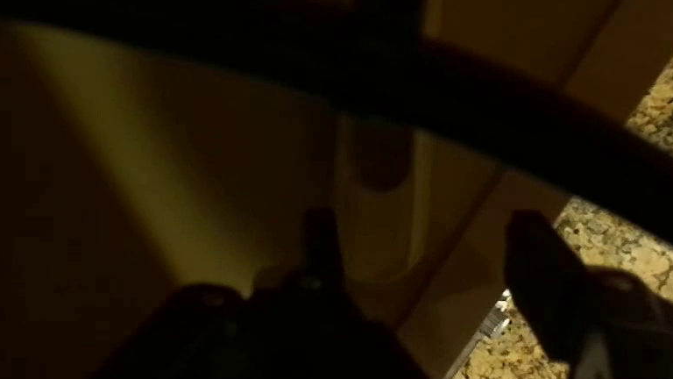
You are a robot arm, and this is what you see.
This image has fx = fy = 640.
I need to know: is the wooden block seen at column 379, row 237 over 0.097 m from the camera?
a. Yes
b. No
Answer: a
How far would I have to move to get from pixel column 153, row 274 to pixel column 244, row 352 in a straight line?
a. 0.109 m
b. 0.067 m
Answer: a
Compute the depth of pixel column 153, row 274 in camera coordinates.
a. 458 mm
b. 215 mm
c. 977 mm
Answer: b
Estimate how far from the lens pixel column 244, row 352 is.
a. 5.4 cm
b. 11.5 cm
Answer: b
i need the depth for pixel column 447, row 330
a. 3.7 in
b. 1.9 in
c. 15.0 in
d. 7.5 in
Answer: d
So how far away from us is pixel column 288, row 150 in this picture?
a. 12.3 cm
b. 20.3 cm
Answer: b
